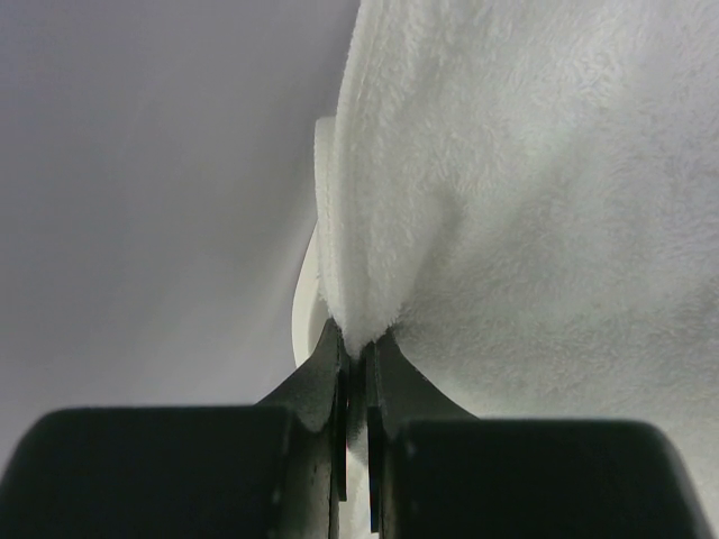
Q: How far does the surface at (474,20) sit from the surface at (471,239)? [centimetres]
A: Just about 6.5 cm.
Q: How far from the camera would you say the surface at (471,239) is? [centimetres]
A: 14.6 cm.
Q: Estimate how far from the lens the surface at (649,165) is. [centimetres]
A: It's roughly 14.4 cm from the lens.
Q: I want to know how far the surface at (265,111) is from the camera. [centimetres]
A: 12.9 cm or so.
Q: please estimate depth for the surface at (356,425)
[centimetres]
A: 9.1 cm from the camera.
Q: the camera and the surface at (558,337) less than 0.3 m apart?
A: Yes.
